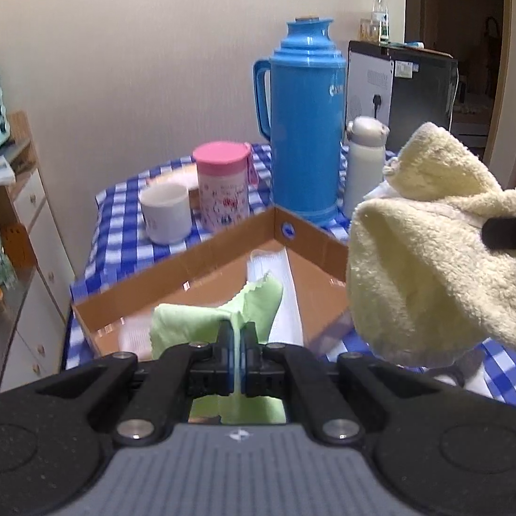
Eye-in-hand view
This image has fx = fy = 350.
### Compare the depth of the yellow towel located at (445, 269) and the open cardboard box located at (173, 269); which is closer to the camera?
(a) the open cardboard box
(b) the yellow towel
(b)

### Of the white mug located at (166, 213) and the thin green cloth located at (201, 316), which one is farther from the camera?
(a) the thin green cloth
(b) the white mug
(b)

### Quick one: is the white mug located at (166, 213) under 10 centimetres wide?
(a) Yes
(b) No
(a)

